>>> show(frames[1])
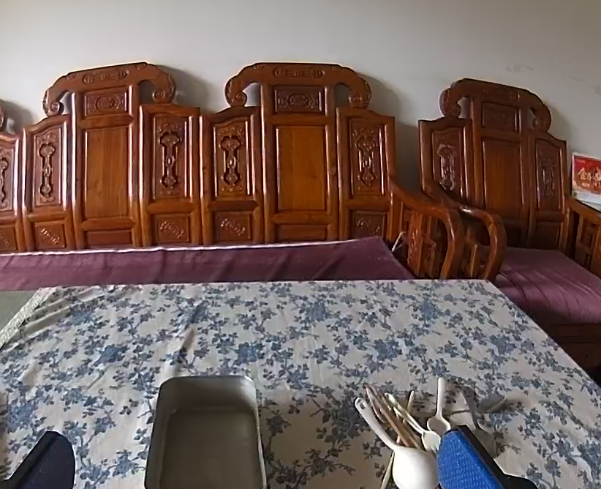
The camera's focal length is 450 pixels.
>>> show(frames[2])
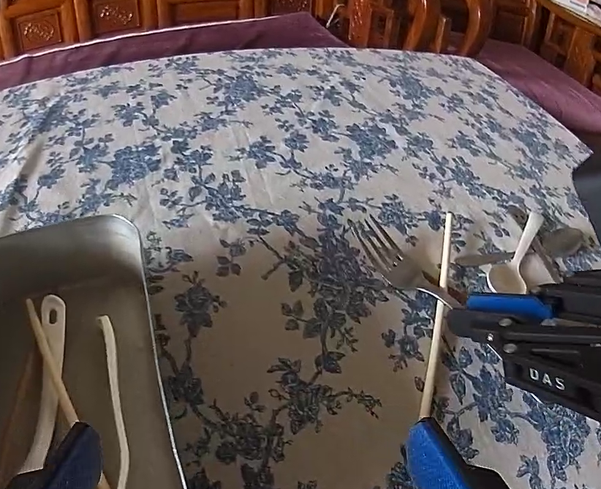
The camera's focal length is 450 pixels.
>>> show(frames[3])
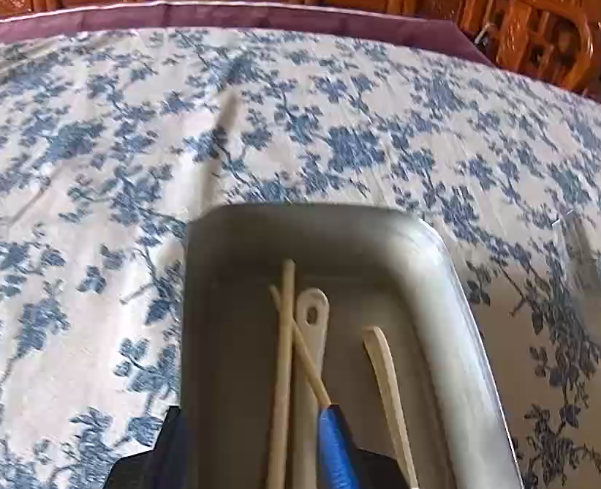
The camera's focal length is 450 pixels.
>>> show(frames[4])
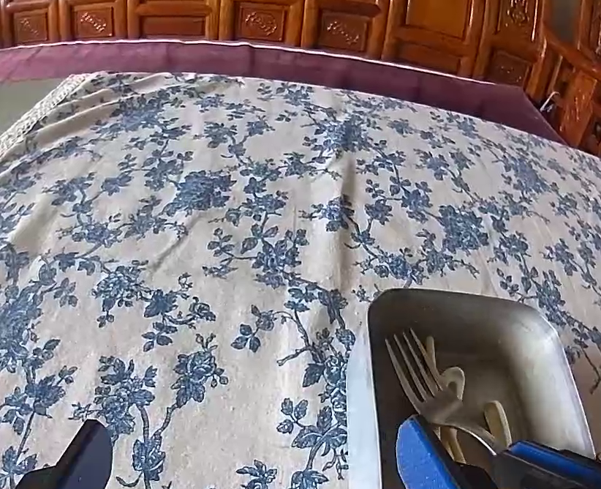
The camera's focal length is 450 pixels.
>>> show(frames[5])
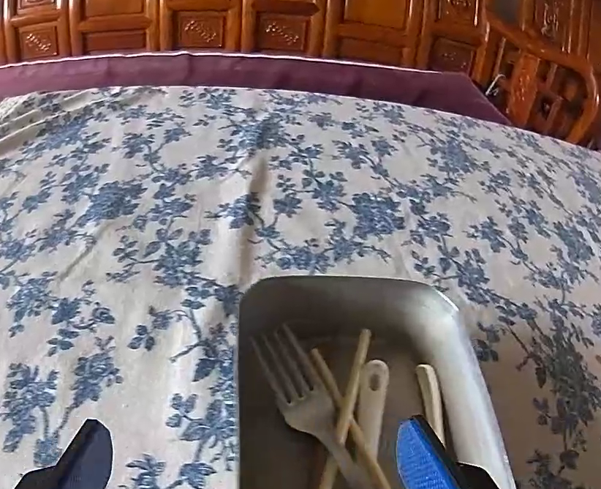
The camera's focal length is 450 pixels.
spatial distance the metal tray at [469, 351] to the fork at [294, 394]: 0.3 ft
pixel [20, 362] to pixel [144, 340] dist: 0.3 ft
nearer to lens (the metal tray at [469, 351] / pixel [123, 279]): The metal tray at [469, 351]
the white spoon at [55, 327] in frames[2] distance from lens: 0.7 ft
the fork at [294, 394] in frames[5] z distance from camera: 0.7 ft
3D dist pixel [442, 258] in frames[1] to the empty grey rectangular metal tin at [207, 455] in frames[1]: 3.0 ft
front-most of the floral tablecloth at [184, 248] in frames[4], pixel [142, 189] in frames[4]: The floral tablecloth at [184, 248] in frames[4]
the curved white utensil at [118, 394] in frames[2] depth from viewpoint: 0.7 ft
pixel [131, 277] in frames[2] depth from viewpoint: 0.9 ft
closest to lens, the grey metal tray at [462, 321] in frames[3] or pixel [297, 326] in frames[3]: The grey metal tray at [462, 321] in frames[3]
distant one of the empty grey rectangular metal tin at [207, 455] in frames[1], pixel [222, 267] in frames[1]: Pixel [222, 267] in frames[1]
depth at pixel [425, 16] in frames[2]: 2.4 ft
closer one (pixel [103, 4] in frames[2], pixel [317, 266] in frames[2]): Pixel [317, 266] in frames[2]
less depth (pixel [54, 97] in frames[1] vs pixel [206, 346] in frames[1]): Pixel [206, 346] in frames[1]
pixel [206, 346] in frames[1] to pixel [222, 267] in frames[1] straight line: 2.1 ft
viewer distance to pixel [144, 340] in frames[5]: 0.9 ft
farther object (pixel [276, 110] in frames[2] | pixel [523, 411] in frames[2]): Pixel [276, 110] in frames[2]
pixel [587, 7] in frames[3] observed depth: 3.5 ft
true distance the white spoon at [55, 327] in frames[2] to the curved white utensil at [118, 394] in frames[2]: 0.2 ft
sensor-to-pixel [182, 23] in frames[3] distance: 2.8 ft
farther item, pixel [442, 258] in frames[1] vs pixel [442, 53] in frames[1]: Pixel [442, 53] in frames[1]
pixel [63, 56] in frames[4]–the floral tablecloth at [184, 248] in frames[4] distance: 3.2 ft
